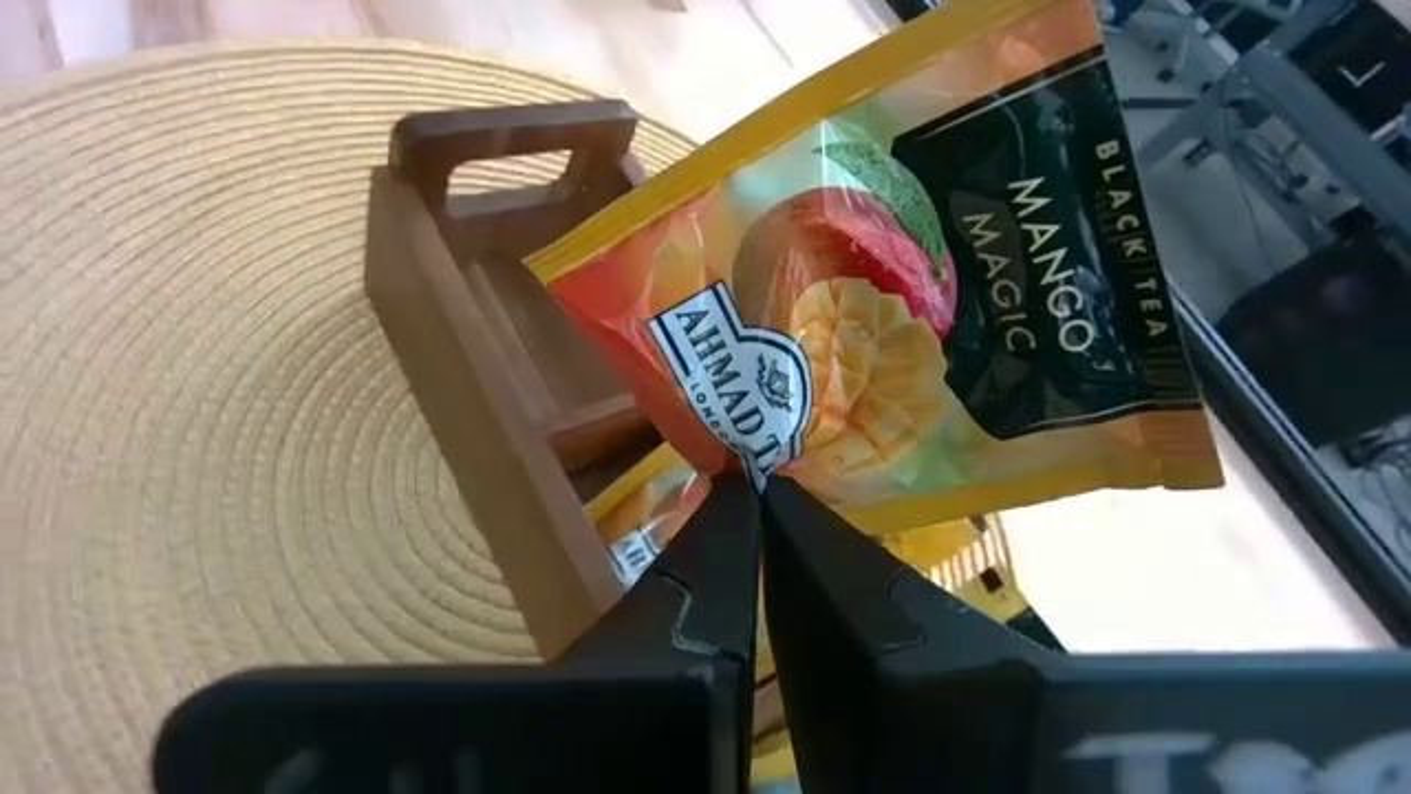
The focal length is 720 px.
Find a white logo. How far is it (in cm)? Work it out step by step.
Location: (739, 431)
Edges: (682, 301), (801, 446)
Size in pixels = √((801 − 682)² + (446 − 301)²) = 188 px
Actual size ≈ 2.9 cm
Depth = focal length × actual size ÷ size in pixels = 720 × 2.9 ÷ 188 = 11.1 cm
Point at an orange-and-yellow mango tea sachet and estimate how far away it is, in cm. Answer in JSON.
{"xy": [927, 287], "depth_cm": 11.0}
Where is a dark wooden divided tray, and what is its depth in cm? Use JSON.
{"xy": [475, 331], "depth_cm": 17.1}
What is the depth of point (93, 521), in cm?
16.0
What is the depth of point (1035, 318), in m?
0.11
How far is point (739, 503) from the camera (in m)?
0.09
